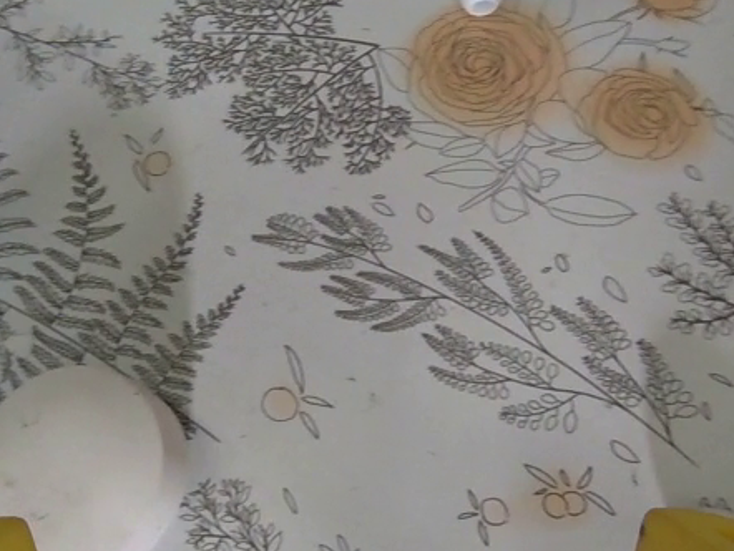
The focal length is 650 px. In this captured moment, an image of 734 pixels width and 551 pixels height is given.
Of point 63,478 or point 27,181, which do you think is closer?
point 63,478

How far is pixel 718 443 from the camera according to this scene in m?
0.14

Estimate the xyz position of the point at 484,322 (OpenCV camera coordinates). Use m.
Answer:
(0.027, 0.011, 0.152)

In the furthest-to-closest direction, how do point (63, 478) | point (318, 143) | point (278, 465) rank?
point (318, 143) > point (278, 465) > point (63, 478)

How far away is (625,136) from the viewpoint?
6.58 inches

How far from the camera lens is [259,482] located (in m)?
0.14

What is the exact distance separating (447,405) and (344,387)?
0.077 ft

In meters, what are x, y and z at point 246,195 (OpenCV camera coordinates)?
(-0.031, -0.021, 0.167)

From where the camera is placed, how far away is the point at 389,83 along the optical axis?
176mm

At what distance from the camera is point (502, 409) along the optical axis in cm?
14.5

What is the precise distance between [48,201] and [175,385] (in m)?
0.06

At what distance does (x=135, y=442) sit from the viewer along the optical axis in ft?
0.42

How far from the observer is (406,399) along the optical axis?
0.15 m

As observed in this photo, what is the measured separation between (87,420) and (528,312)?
10.0cm

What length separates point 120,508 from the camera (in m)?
0.12

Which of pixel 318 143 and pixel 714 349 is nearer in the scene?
pixel 714 349

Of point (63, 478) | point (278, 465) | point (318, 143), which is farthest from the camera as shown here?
point (318, 143)

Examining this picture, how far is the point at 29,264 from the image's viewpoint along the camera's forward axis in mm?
163

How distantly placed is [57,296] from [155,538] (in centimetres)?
6.6

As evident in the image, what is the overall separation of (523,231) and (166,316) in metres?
0.09

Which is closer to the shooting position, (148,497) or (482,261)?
(148,497)

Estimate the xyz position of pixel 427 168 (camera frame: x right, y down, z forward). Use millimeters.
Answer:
(15, -27, 167)

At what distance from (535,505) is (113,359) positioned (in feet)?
0.34
